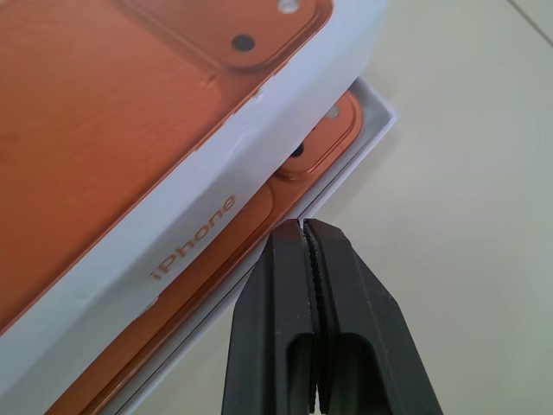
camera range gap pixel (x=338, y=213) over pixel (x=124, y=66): 52 millimeters
